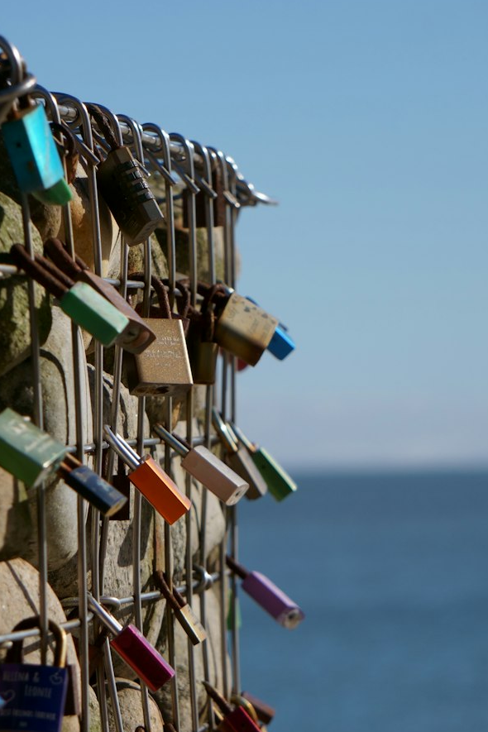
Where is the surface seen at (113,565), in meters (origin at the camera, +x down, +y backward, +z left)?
(0.34, -2.28, 0.22)

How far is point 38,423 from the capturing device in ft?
6.20

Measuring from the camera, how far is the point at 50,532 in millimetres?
2035

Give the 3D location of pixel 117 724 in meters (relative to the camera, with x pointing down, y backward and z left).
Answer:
(0.58, -2.15, 0.20)

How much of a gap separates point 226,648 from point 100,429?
103 cm

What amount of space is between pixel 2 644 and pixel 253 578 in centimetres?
124

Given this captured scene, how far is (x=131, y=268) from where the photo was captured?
8.25ft

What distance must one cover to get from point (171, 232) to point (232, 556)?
90cm

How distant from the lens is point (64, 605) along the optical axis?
214 cm

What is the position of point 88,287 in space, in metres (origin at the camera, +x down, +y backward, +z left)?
(-0.11, -1.88, 0.22)

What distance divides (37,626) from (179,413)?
89 cm

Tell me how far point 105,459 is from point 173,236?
17.2 inches

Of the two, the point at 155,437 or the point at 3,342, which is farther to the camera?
the point at 155,437

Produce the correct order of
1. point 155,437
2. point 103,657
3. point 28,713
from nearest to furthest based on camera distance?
point 28,713 < point 103,657 < point 155,437

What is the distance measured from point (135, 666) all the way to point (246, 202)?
4.39 ft

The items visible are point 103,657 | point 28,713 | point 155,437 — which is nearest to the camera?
point 28,713

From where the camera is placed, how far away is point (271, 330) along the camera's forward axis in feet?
8.34

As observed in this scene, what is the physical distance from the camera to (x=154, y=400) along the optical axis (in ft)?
8.42

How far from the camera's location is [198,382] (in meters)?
2.52

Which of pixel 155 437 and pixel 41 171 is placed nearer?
pixel 41 171

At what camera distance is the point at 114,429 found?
2.13 meters

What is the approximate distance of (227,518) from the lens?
302 centimetres
